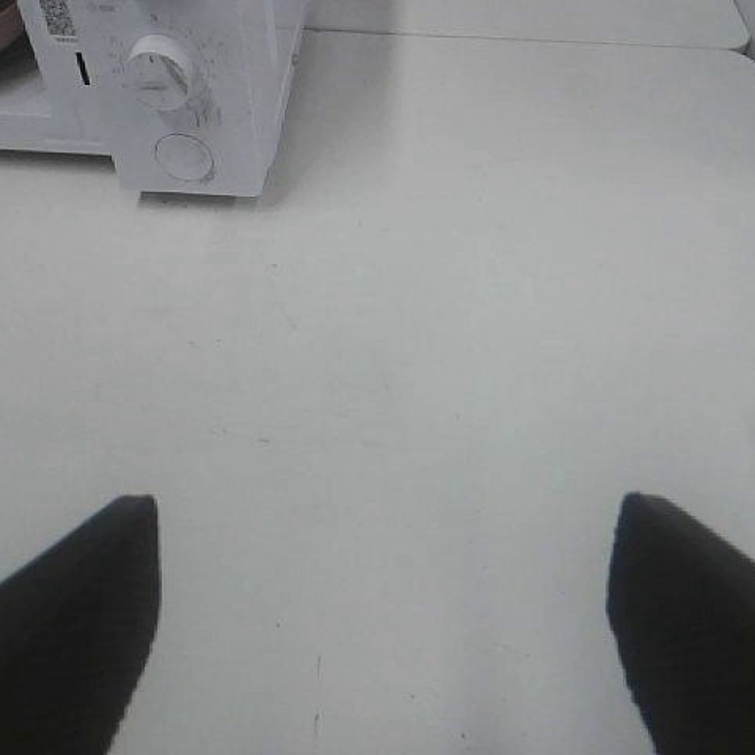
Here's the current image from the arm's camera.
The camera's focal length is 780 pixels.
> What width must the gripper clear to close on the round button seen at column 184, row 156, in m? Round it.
0.03 metres
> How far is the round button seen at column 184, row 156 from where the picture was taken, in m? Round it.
0.49 metres
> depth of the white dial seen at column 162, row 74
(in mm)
432 millimetres
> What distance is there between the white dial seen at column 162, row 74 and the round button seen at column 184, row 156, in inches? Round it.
3 inches
